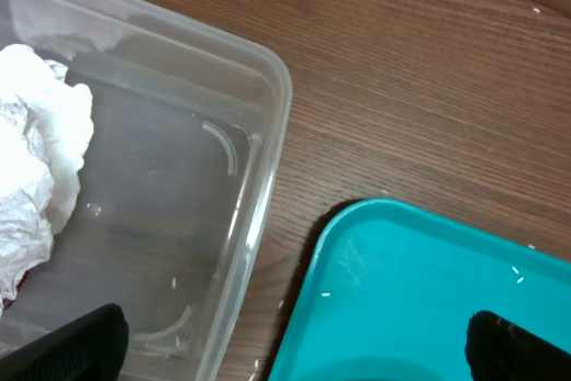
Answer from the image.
In this shot, the vertical image direction of the teal tray located at <409, 270> with respect to the white tissue located at <18, 121> is down.
Best lateral move for the gripper to clear the white tissue located at <18, 121>: right.
Looking at the teal tray located at <409, 270>, you'd find the gripper off to the left in this shot.
